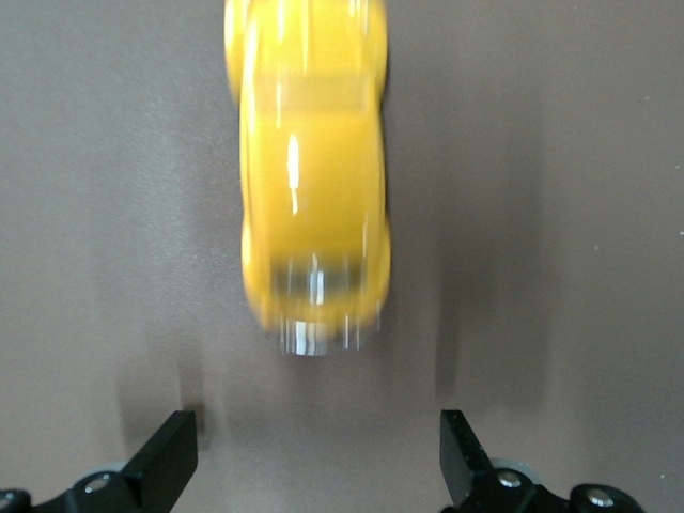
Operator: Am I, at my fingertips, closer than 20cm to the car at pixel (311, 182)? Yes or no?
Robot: yes
